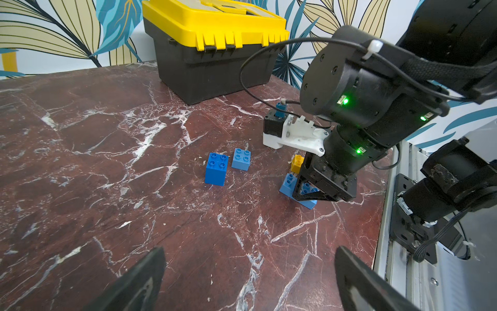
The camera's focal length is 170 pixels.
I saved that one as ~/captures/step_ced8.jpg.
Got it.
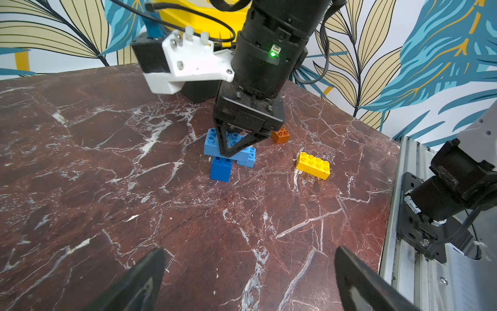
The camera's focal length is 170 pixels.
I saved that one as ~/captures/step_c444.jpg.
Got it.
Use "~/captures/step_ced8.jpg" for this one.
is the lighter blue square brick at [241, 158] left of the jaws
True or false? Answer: True
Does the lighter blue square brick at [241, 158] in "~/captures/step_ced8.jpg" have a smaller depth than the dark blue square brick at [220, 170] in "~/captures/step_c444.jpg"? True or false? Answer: False
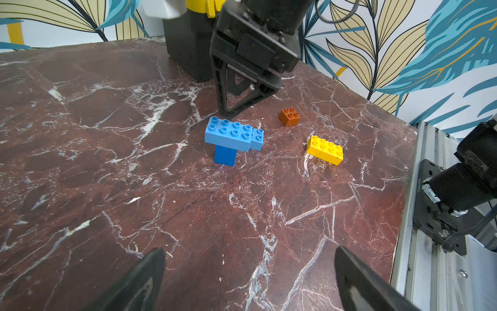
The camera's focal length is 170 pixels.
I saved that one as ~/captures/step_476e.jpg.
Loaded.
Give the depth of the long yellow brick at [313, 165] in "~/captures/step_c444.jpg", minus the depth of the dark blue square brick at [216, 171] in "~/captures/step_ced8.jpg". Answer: 7.2 cm
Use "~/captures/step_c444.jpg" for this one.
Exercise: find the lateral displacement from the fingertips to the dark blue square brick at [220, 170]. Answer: 4.5 cm to the left
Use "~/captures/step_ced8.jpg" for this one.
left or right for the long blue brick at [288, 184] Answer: Right
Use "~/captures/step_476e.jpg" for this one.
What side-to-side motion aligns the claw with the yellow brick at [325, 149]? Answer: 14.5 cm to the right
